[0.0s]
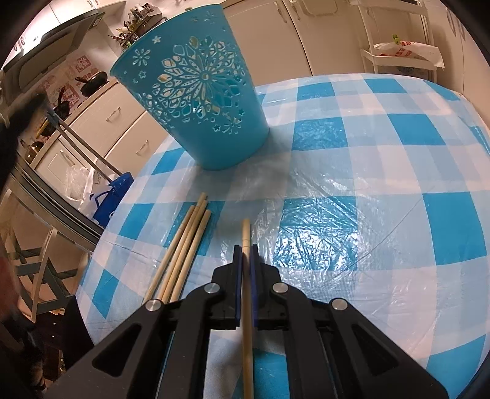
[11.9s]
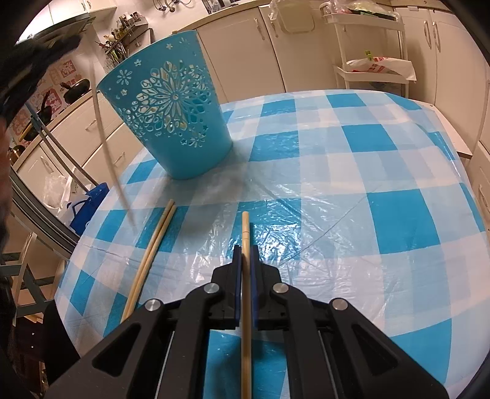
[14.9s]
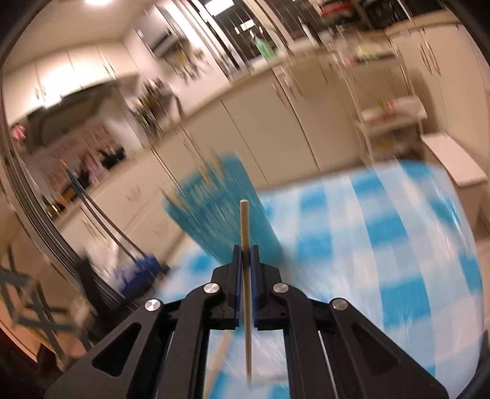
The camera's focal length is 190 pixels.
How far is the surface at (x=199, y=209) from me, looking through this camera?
0.207 metres.
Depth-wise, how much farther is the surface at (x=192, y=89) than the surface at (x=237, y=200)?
1.320 metres.
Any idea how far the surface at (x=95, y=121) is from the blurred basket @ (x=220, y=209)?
2.154 metres.
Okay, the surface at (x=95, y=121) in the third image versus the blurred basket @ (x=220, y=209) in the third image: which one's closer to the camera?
The blurred basket @ (x=220, y=209) in the third image.
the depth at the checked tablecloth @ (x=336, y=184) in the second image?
0.152 metres.
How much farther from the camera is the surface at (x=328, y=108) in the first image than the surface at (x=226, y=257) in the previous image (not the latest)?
0.054 metres.
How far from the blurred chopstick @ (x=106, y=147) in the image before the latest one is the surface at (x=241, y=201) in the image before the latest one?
1.323 metres.
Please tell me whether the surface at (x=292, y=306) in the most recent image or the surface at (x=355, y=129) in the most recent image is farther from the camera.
The surface at (x=355, y=129) in the most recent image.
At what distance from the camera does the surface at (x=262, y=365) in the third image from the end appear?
0.083 metres.
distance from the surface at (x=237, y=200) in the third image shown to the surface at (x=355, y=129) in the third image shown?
1.026 metres.
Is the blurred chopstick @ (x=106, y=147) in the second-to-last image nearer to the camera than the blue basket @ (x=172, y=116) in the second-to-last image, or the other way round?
The blue basket.
